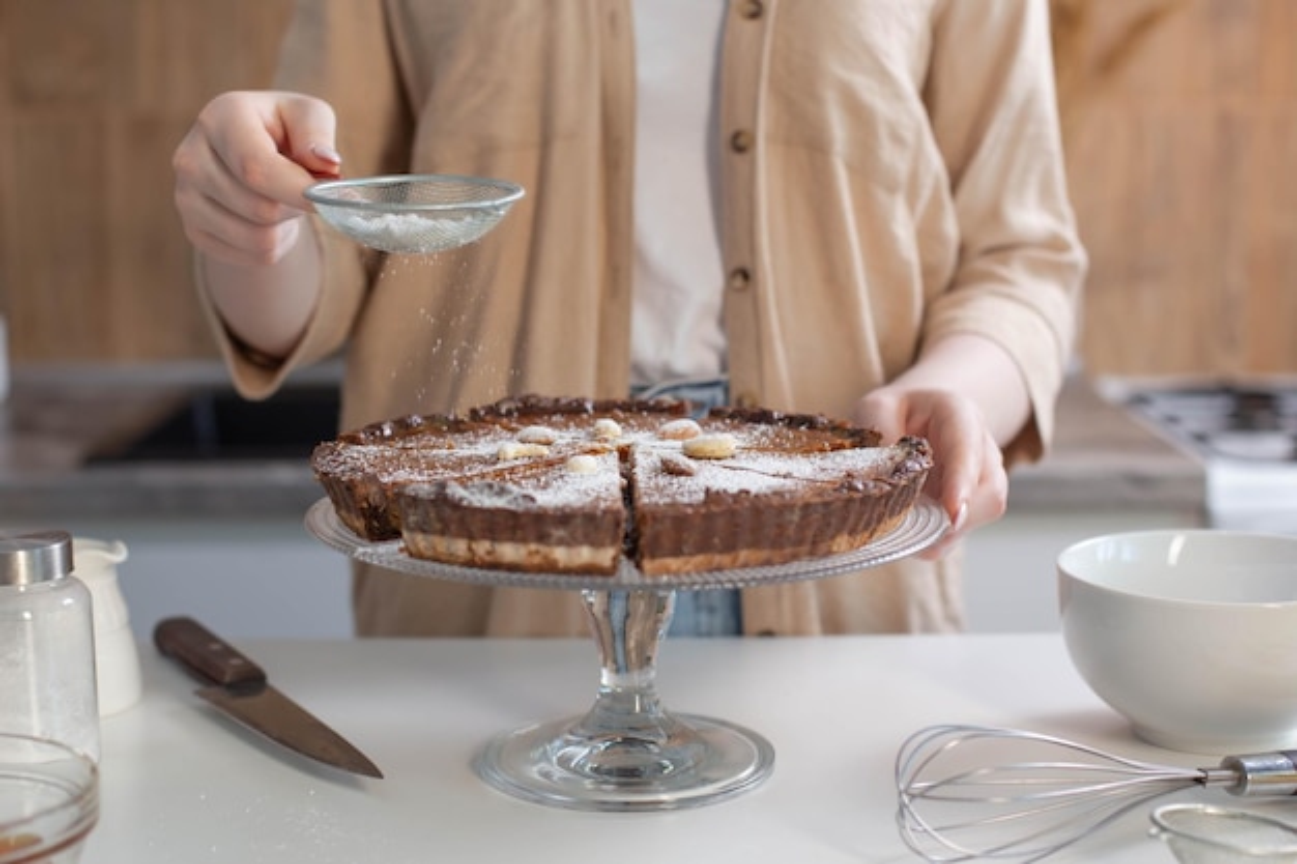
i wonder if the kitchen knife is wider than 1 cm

yes

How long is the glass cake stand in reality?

approximately 27.9 cm

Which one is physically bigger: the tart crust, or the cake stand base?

the tart crust

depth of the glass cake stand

approximately 119.8 cm

